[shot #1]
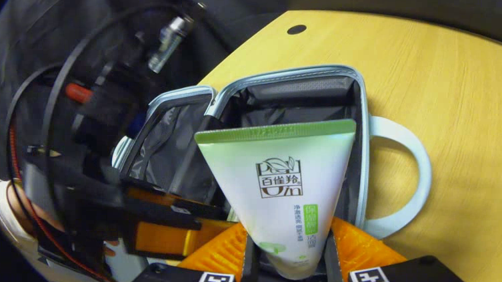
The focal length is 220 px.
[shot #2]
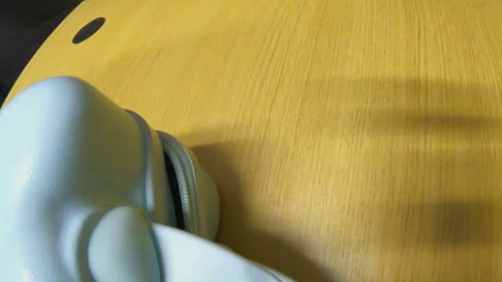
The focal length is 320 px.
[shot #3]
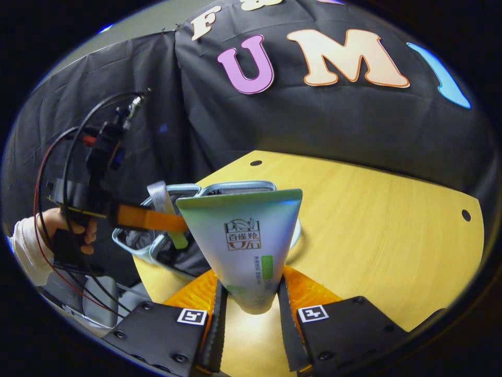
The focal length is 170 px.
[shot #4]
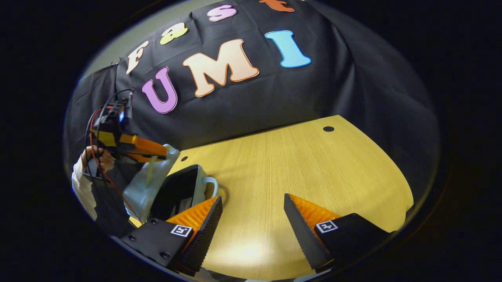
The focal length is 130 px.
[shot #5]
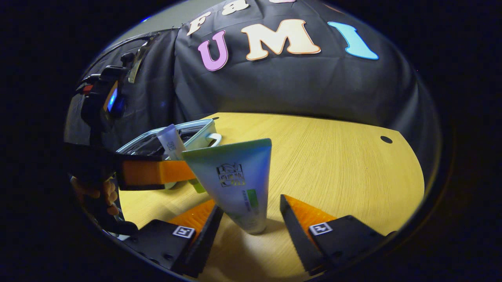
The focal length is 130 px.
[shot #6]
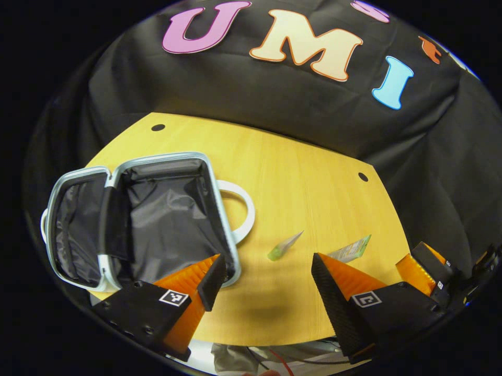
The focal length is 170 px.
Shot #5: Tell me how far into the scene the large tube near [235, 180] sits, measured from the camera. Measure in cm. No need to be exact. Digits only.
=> 8
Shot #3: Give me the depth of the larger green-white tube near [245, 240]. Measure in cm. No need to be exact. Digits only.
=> 8
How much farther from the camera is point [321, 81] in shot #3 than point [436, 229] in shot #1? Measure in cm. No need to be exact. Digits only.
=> 26
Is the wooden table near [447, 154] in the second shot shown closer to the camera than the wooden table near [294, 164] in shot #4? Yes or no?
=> yes
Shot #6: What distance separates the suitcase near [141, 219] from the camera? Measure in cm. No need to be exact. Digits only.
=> 29
